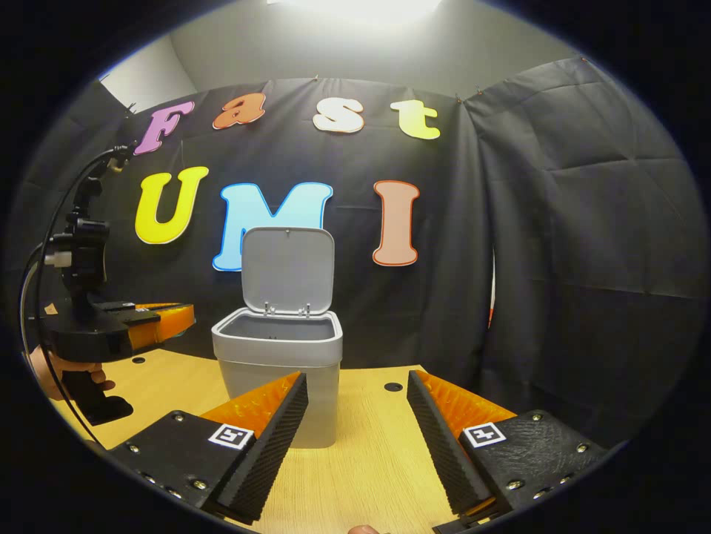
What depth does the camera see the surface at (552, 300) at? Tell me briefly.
About 49.3 cm from the camera.
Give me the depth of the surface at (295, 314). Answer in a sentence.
The camera is 47.9 cm from the surface at (295, 314).
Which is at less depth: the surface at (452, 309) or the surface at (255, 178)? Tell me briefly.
Closer: the surface at (255, 178)
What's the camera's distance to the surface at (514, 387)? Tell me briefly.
Close to 54.1 cm.
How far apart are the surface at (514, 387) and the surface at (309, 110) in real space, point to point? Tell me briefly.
Somewhere around 130.3 cm.
